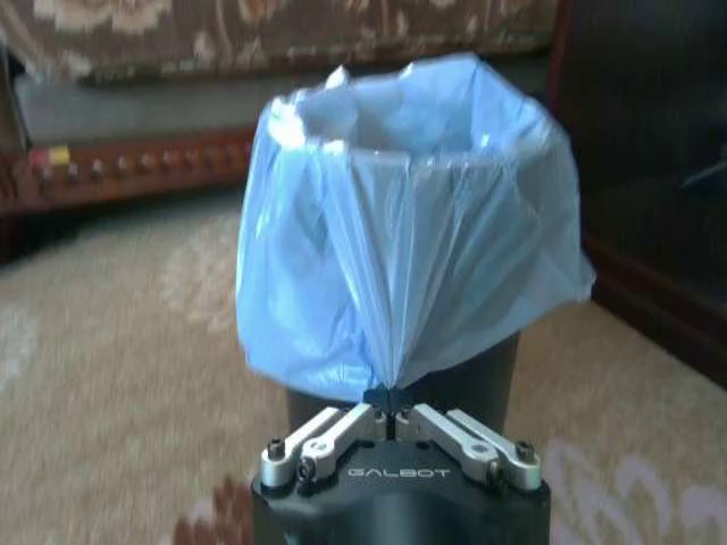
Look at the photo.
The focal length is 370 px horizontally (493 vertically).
From the viewpoint of this photo, the garbage bag at <397, 227> is 197 mm away.
The estimated depth of the spot at pixel <265, 76> from the camera is 777 mm.
The camera is separated from the spot at pixel <19, 41> by 557 mm.
The difference in camera distance, the spot at pixel <650, 89> minus the spot at pixel <233, 422>, is 83 mm.
The spot at pixel <606, 321> sits 579 mm from the camera.
As for the spot at pixel <436, 179> and the spot at pixel <511, 61>, the farther away is the spot at pixel <511, 61>.
